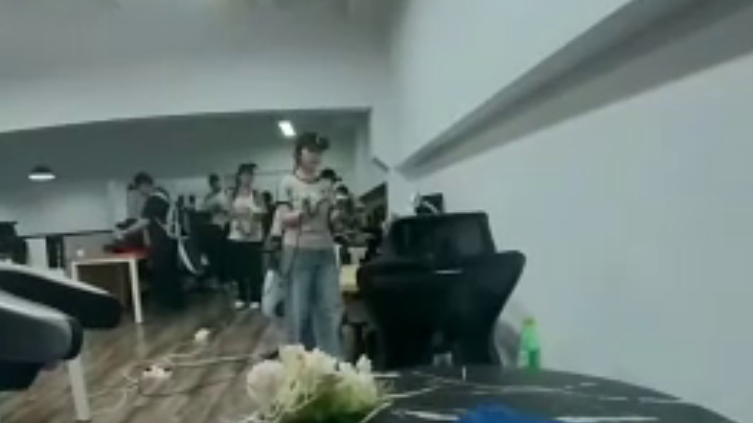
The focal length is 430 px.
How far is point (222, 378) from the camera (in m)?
2.716
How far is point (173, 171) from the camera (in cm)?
461.9
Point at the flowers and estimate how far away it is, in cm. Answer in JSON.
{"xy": [308, 384], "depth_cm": 57.5}
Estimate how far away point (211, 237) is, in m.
4.685
